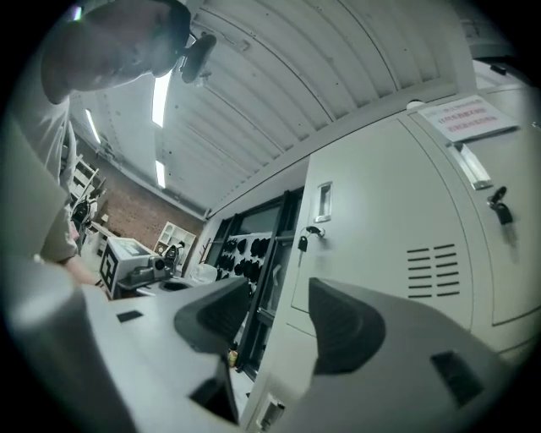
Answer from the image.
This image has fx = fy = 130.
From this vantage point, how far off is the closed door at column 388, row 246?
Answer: 13.8 centimetres
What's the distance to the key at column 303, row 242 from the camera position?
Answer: 21.1 centimetres
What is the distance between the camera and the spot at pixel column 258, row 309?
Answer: 110.6 centimetres
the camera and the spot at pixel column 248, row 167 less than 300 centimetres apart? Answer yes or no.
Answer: yes
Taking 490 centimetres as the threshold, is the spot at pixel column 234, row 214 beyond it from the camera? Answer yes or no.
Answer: no
